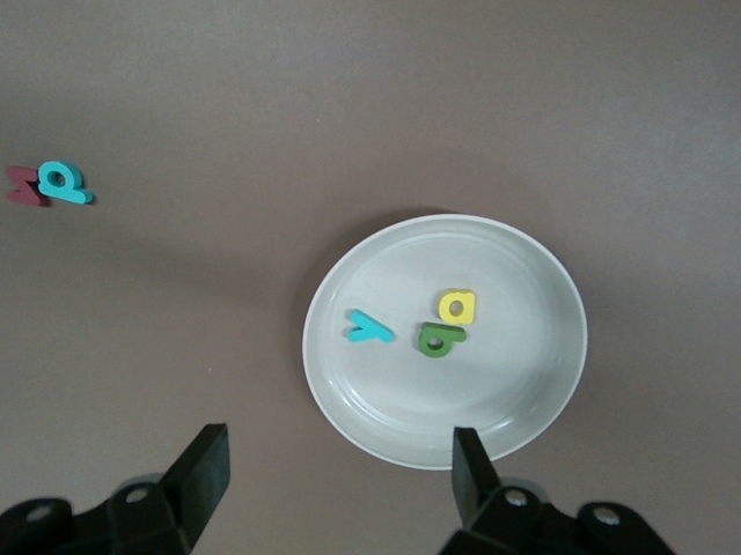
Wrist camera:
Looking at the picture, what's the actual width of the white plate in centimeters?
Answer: 19.6
